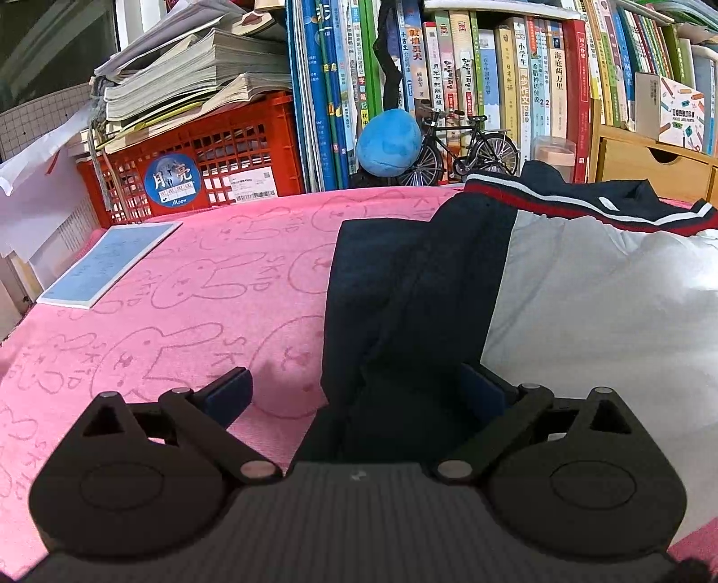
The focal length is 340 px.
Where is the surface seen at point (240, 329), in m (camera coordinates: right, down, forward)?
(-0.074, 0.025, 0.204)

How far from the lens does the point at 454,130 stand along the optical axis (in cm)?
35.2

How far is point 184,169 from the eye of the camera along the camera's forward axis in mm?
367

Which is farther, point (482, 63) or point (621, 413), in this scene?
point (482, 63)

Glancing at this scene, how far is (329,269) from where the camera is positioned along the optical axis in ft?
0.809

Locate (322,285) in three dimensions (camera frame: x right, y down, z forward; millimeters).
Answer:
(-24, -4, 231)

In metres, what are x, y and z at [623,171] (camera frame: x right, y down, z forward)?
(0.332, -0.149, 0.303)

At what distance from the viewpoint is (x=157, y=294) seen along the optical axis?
254 millimetres

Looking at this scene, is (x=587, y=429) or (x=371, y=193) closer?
(x=587, y=429)

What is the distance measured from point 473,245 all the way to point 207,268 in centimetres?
22.0

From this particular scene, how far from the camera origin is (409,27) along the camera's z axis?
0.286m

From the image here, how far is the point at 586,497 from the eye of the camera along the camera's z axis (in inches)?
1.69

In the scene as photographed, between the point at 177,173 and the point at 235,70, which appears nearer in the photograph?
the point at 235,70

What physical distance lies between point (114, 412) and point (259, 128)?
339 millimetres

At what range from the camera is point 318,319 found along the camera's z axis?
7.98 inches

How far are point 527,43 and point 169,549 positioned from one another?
1.558 ft

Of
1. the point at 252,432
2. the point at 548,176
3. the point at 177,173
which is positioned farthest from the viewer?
the point at 177,173

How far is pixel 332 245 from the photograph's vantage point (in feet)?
0.905

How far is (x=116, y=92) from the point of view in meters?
0.282

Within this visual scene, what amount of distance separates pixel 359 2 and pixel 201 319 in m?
0.353

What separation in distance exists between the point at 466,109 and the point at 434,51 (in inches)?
3.13

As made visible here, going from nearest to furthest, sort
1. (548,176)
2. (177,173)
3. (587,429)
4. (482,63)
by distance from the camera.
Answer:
(587,429)
(548,176)
(482,63)
(177,173)
